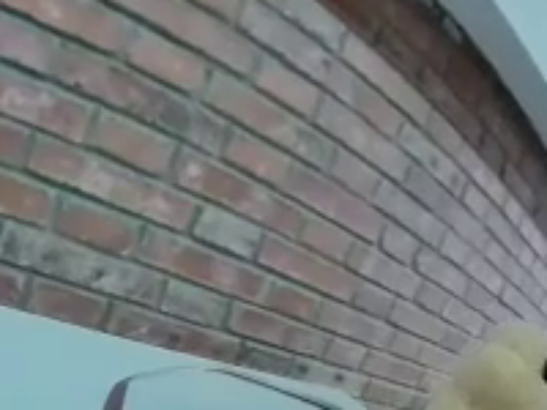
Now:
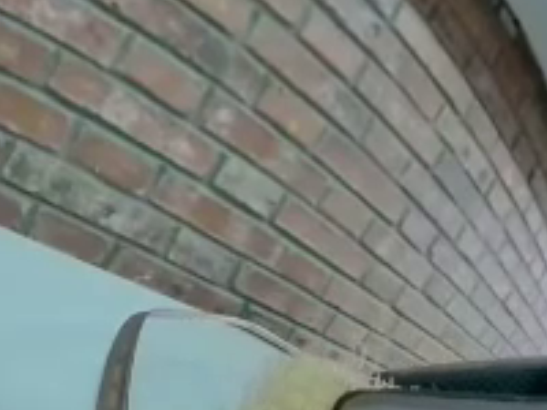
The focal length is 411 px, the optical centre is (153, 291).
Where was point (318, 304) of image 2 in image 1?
[313, 331]
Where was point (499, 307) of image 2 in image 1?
[494, 302]
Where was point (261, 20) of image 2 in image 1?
[215, 76]
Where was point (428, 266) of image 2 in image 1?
[415, 276]
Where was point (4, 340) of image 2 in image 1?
out of view
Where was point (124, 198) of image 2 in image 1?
[111, 260]
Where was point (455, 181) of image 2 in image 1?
[427, 191]
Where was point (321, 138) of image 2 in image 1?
[289, 175]
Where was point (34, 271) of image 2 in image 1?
[34, 344]
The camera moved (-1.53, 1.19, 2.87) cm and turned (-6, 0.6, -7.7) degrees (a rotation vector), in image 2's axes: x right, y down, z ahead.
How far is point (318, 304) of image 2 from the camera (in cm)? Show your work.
Same point in image 1: (313, 331)
Lens distortion: too large to triangulate
Depth ≈ 70.0 cm
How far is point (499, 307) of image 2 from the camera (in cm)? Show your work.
Same point in image 1: (494, 302)
Lens distortion: too large to triangulate
Depth ≈ 89.5 cm
